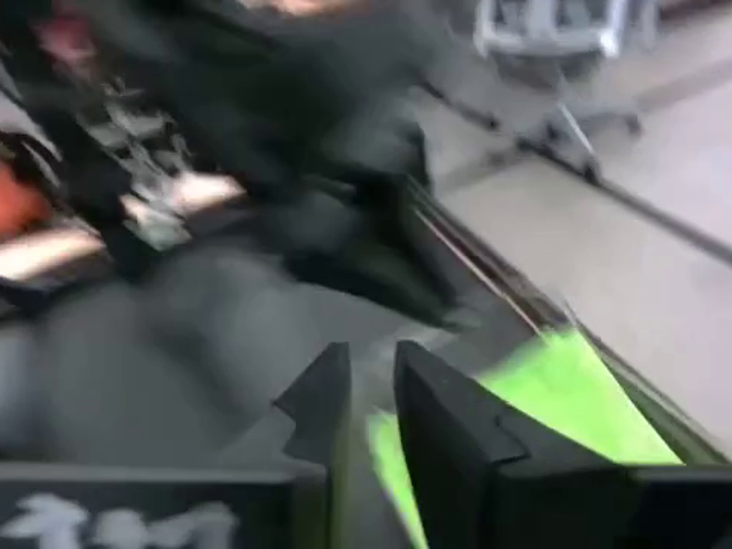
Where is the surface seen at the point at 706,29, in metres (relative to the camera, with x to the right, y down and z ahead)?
(1.885, -1.363, 2.920)

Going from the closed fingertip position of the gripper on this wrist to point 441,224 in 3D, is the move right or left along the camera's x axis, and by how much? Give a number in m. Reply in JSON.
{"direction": "right", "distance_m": 0.085}

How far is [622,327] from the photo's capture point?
4.827 ft

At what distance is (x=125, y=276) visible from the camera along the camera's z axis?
62.4cm

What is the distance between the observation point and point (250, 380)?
0.466m

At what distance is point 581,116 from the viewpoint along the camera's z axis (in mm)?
2296

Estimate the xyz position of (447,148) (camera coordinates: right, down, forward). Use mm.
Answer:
(383, -602, 2416)

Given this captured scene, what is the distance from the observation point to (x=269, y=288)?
1.847 feet

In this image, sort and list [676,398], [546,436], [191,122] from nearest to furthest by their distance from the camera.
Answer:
[546,436] → [191,122] → [676,398]

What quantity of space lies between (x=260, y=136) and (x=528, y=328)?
0.356m

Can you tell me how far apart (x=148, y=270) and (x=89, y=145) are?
0.175m

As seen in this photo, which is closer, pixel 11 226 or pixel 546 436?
pixel 546 436

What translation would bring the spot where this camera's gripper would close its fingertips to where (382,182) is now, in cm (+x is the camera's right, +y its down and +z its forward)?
(0.5, -5.5, 8.7)

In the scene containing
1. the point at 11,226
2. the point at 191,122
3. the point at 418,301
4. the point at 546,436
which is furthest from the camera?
the point at 11,226

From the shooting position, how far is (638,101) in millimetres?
2441

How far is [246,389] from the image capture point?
0.459m

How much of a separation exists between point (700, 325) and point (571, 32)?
42.67 inches

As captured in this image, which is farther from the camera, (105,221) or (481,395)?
(105,221)

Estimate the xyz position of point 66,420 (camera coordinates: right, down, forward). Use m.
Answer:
(-0.297, 0.144, 0.463)

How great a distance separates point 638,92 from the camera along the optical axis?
2.514m

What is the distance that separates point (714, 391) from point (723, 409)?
5.1 cm

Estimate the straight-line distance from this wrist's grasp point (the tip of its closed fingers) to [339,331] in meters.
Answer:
0.389

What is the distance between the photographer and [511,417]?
0.235ft

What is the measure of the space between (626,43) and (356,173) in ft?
6.691

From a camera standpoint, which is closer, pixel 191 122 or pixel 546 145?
pixel 191 122

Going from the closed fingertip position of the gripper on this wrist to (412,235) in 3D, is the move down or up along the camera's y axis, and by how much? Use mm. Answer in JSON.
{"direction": "up", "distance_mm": 35}

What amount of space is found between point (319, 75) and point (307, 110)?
0.017m
